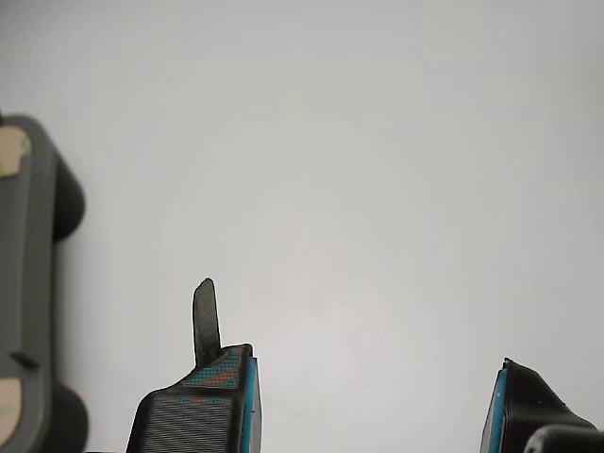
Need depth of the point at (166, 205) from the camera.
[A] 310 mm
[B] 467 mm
A

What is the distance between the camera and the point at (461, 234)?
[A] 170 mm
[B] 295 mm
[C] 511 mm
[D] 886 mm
B

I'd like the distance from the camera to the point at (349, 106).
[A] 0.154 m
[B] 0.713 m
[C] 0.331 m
C

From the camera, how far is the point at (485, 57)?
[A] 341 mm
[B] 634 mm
A

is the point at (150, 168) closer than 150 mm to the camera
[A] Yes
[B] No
B

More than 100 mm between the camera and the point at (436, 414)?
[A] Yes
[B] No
A

